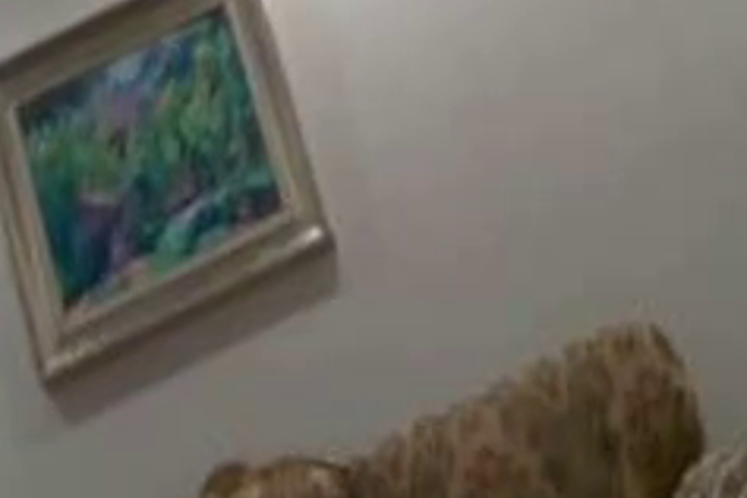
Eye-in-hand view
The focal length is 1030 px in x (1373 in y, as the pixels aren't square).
How wide does the framed painting measure, in m? No need to be exact. Tell me briefly. Approximately 0.8 m.
